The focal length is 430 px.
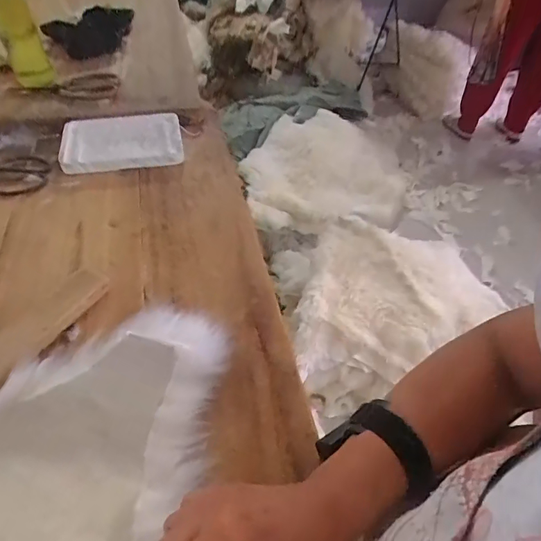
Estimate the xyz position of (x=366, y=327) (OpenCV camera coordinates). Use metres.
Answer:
(0.273, 0.162, 1.216)

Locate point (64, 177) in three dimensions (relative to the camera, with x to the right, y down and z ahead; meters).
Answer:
(-0.323, -0.146, 0.672)

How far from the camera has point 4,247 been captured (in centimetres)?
57.5

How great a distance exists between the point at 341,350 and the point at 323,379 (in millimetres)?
119

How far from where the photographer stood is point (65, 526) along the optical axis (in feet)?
1.07

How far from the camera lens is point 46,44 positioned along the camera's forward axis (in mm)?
901

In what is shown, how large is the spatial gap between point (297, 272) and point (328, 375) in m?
0.42

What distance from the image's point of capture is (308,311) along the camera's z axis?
1.23 m

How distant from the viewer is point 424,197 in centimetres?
240.1

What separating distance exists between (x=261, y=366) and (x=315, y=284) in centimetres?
86.1

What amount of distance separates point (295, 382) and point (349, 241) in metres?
1.07

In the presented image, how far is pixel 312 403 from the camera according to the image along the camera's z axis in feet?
4.43

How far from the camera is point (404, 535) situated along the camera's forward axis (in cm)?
24.7

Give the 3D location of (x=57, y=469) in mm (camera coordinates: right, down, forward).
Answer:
(-178, 166, 358)

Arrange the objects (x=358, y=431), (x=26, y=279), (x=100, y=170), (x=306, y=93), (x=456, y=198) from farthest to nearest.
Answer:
(x=306, y=93), (x=456, y=198), (x=100, y=170), (x=26, y=279), (x=358, y=431)

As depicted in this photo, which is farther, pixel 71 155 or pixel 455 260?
pixel 455 260

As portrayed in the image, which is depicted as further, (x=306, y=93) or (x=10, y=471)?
(x=306, y=93)

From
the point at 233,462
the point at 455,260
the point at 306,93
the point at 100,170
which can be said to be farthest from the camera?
the point at 306,93

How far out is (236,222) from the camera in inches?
23.97

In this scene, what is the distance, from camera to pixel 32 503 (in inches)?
13.29

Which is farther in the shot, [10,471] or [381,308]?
[381,308]

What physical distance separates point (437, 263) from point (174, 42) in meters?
0.95

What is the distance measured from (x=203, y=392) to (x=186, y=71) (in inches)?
26.17
